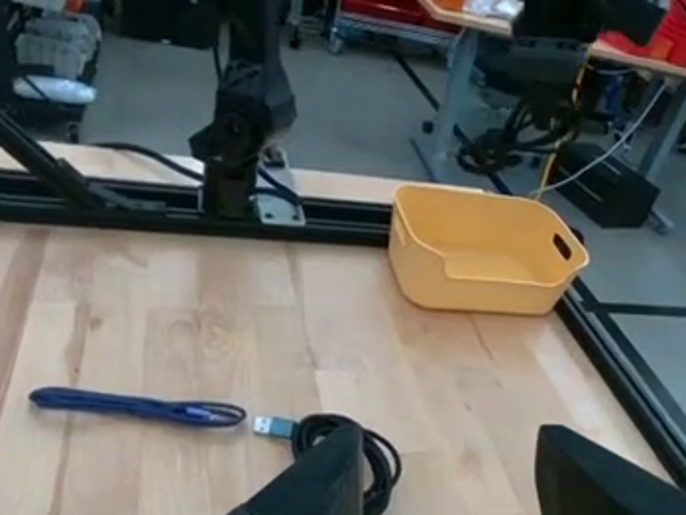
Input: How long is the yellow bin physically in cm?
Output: 21.2
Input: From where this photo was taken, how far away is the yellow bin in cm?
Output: 75.7
